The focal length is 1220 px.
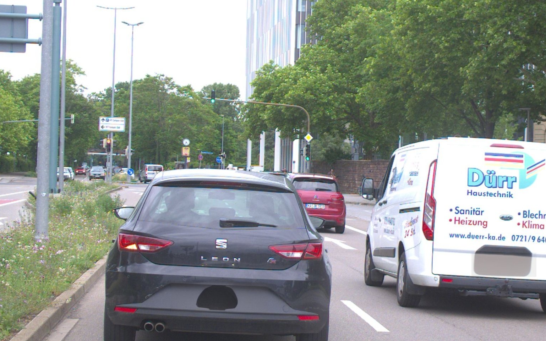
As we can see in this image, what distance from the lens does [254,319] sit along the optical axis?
8.32 metres

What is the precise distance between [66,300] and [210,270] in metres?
4.32

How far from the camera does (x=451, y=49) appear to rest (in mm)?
50242

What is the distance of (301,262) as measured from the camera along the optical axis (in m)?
8.48

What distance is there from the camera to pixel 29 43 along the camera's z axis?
45786 millimetres

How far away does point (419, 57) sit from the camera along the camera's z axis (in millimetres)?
55504

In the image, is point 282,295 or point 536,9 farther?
point 536,9

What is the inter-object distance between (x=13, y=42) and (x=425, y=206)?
34567mm

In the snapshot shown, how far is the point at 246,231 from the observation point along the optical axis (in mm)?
8376

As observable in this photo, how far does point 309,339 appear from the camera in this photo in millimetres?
8427

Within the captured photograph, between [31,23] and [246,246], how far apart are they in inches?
1530

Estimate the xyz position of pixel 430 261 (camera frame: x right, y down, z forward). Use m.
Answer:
(1.70, 0.97, 13.08)

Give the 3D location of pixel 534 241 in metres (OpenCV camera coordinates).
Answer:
(2.75, 0.74, 12.78)

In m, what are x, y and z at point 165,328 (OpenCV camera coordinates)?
(-0.73, 1.07, 8.30)

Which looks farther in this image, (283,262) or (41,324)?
(41,324)

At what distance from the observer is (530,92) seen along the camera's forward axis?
2276 inches

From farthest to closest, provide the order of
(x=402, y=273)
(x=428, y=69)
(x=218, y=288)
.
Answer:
(x=428, y=69)
(x=402, y=273)
(x=218, y=288)

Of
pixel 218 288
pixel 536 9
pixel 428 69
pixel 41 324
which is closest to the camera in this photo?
pixel 218 288

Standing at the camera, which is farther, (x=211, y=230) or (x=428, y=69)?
(x=428, y=69)

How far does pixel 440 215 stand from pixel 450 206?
15 centimetres

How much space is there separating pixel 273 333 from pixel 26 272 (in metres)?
5.91

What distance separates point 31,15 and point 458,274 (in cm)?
3528

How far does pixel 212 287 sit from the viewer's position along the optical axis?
8.25 meters
